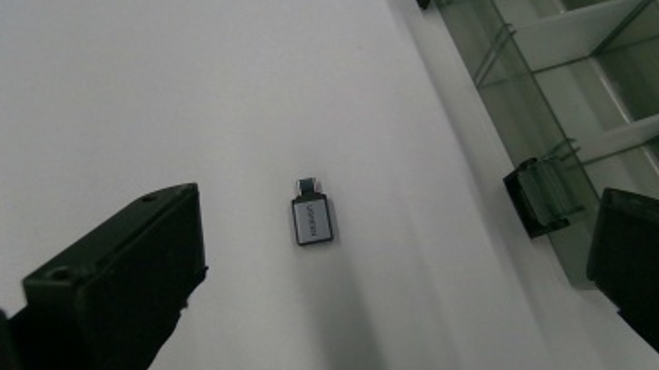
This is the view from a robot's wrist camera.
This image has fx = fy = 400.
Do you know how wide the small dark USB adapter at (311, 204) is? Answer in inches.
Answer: 0.6
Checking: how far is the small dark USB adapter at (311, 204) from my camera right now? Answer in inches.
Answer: 6.2
